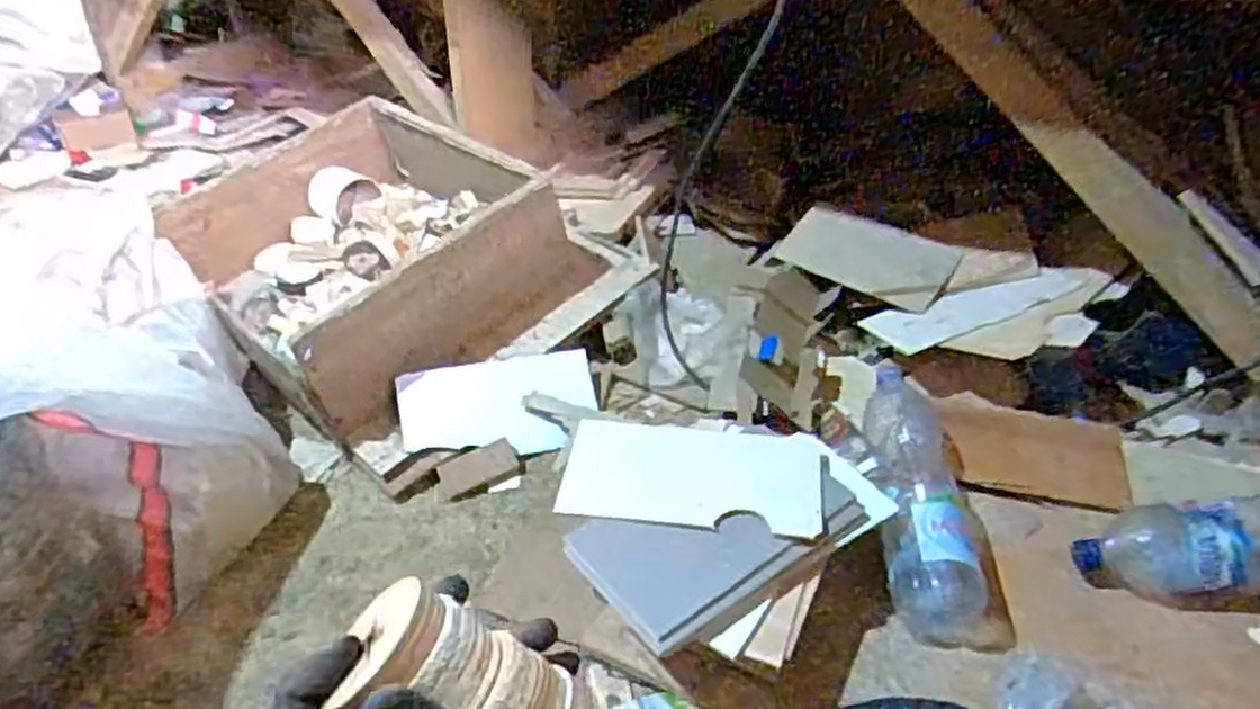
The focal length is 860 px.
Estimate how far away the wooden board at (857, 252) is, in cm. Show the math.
Edge pixels: (789, 232), (947, 284)
True size ≈ 24.2 cm
Size in pixels = sqrt((947 - 789)^2 + (284 - 232)^2) = 166 px
Depth = focal length * true size / size in pixels = 860 * 24.2 / 166 = 125.4 cm
